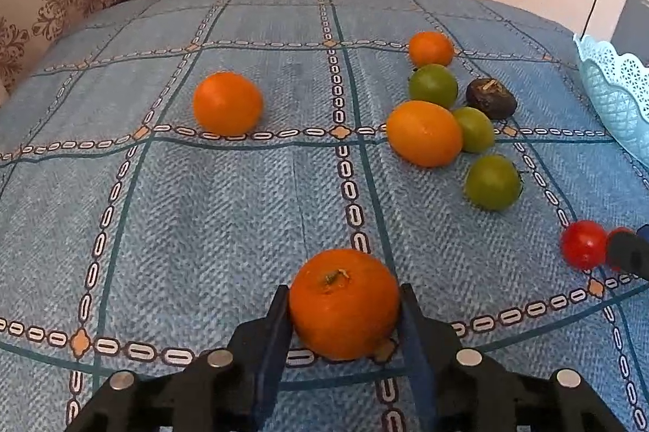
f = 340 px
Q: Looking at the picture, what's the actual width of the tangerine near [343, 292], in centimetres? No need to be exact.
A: 4
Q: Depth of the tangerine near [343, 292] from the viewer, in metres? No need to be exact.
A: 0.10
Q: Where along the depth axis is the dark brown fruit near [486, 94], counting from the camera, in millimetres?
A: 219
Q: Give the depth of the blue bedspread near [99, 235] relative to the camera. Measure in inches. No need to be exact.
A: 5
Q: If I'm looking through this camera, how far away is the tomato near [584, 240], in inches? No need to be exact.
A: 6
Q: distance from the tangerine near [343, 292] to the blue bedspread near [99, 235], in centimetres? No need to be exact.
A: 13
